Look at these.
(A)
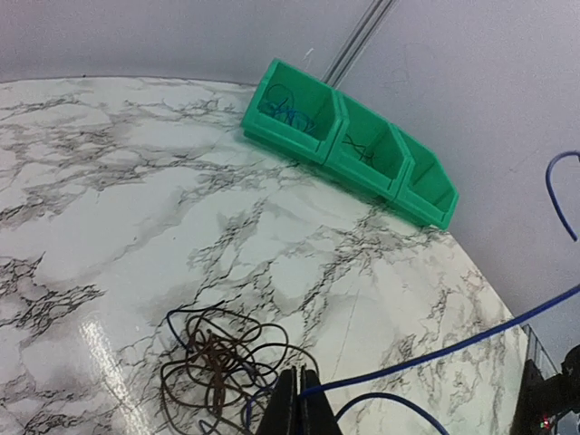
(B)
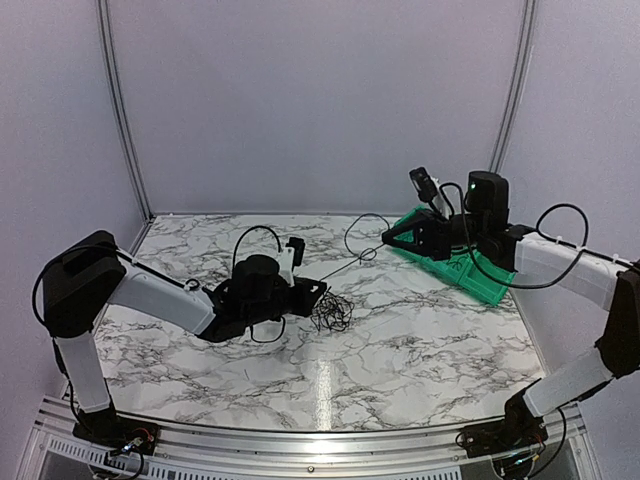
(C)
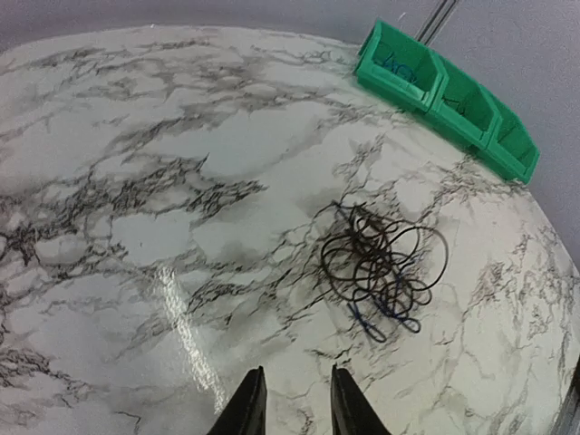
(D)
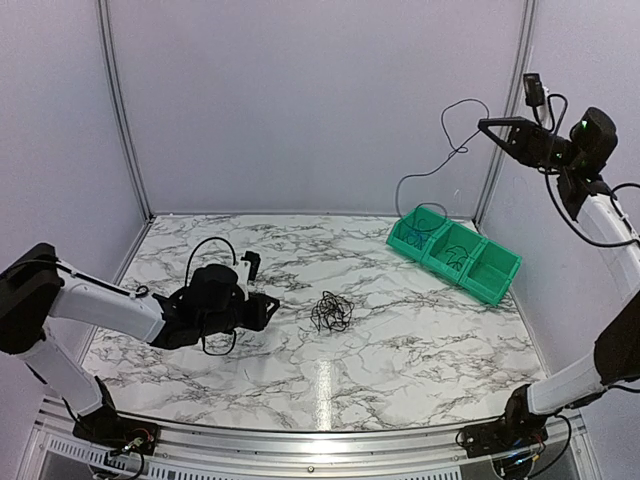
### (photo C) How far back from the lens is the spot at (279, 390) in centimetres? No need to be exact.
17

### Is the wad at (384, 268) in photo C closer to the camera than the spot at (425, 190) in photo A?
yes

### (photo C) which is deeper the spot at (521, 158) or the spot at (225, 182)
spot at (521, 158)

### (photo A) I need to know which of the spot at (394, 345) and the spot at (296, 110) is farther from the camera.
spot at (296, 110)

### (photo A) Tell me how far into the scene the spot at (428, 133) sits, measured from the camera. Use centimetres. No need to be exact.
58

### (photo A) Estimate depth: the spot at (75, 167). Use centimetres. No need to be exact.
23

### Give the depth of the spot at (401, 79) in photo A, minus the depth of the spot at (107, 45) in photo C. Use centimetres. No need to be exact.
31

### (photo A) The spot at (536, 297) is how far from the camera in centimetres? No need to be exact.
48

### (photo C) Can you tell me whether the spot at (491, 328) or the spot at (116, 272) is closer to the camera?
spot at (116, 272)

